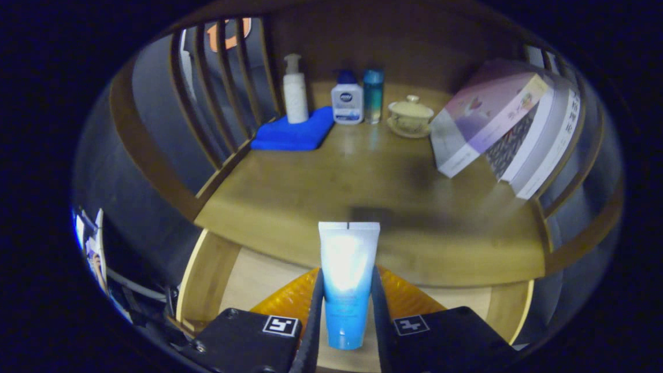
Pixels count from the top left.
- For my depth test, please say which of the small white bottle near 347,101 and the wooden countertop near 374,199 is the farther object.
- The small white bottle.
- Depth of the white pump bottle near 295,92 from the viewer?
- Approx. 32.0 cm.
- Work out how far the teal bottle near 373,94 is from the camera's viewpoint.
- Approx. 30.0 cm.
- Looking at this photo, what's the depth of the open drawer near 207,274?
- Approx. 21.3 cm.
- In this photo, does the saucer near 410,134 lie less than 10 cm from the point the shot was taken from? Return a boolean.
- False
